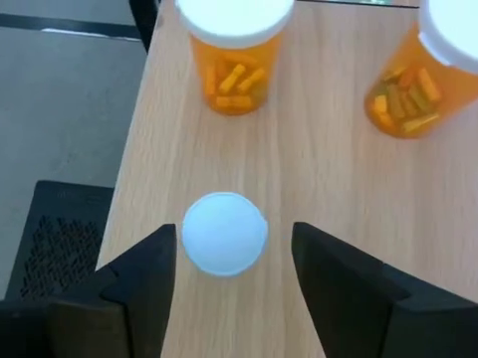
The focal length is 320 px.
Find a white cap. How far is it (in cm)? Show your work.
Location: (233, 24)
Edges: (184, 24), (285, 24)
Apparent span = 285 - 184 = 101 px
True span ≈ 3.6 cm
Distance from the camera = focal length * true span / apparent span = 320 * 3.6 / 101 = 11.4 cm
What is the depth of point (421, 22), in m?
0.114
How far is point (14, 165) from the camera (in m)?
1.175
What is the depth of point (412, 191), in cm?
15.5
